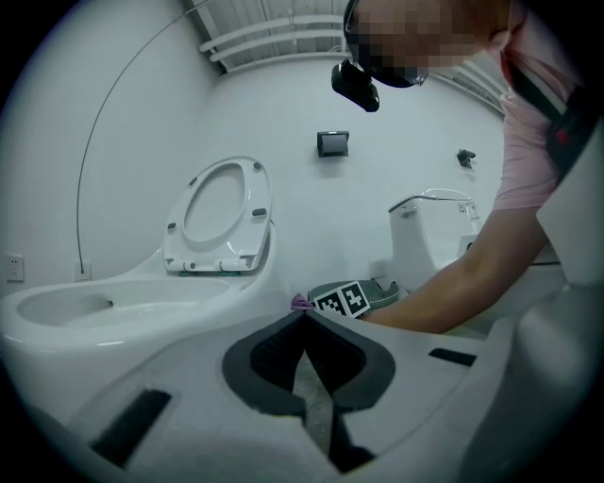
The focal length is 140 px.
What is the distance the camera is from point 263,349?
0.063m

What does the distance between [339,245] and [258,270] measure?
19.40 inches

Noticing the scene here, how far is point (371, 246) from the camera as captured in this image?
0.697 meters

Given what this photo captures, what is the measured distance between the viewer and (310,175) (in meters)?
0.761

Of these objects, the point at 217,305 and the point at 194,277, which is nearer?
the point at 217,305

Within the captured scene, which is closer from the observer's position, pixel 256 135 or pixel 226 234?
pixel 226 234

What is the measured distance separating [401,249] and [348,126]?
85.1 centimetres

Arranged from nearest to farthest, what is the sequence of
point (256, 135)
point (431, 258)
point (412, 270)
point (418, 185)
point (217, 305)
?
1. point (217, 305)
2. point (431, 258)
3. point (412, 270)
4. point (418, 185)
5. point (256, 135)

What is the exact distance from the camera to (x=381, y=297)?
56.2cm

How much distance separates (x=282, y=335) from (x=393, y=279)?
0.600 meters

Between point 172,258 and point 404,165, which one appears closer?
point 172,258

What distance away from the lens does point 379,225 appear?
0.705 metres

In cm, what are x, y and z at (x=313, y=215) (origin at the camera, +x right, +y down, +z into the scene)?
(6.2, -12.8, 73.6)

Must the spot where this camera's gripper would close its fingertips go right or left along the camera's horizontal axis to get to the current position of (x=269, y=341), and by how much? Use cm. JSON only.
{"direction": "left", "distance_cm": 2.6}

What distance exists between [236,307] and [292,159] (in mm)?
842

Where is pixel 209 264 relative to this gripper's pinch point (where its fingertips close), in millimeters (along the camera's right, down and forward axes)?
(-247, 10, 216)

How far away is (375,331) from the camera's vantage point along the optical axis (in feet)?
0.233

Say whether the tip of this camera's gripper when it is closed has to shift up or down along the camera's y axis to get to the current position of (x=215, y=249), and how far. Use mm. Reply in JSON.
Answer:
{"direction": "up", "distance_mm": 28}

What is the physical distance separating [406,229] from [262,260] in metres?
0.457

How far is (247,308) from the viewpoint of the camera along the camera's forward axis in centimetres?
16.4

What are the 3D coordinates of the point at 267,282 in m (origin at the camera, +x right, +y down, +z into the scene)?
(-0.057, 0.070, 0.225)

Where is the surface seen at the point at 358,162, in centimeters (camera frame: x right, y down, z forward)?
(33.0, -45.6, 74.6)

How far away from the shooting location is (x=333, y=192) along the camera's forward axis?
0.741 m

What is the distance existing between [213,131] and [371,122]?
1.199 metres

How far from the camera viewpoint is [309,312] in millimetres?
99

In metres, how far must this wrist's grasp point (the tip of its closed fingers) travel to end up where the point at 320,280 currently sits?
0.610

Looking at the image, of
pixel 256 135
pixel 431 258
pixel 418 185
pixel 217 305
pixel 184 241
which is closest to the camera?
pixel 217 305
